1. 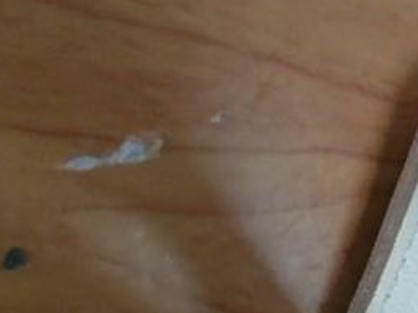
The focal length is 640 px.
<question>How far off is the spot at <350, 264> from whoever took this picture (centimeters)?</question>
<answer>8.5</answer>
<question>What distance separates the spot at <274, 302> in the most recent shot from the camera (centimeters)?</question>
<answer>8.2</answer>
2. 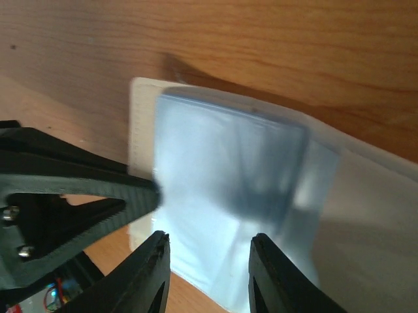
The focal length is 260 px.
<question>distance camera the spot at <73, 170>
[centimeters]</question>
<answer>11.7</answer>
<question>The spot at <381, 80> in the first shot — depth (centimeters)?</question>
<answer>7.4</answer>
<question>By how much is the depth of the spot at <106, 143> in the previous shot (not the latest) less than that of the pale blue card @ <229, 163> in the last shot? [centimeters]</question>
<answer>3.7</answer>
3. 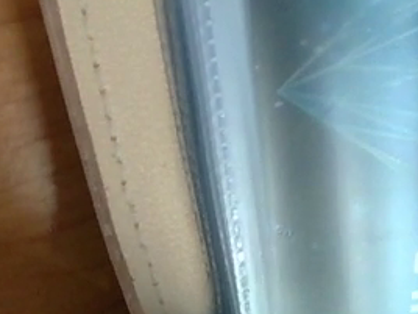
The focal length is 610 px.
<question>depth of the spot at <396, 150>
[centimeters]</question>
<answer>8.5</answer>
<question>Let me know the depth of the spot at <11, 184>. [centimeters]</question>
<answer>7.3</answer>
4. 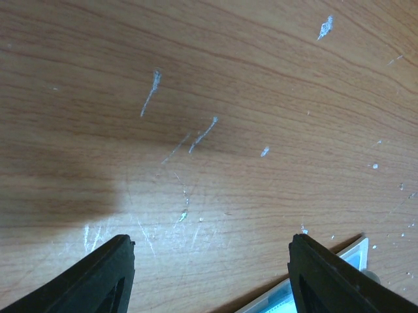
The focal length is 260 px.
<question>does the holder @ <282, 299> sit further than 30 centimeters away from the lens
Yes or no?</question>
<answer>no</answer>
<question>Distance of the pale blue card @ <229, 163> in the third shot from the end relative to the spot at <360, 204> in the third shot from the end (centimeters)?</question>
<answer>4.8</answer>
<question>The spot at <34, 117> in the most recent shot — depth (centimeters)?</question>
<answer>8.8</answer>
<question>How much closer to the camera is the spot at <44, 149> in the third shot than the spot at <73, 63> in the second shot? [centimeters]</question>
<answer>12.1</answer>
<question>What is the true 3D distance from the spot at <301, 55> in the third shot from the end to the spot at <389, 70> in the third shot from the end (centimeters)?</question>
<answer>2.7</answer>
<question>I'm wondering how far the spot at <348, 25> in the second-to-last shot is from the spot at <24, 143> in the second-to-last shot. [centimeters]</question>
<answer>4.2</answer>
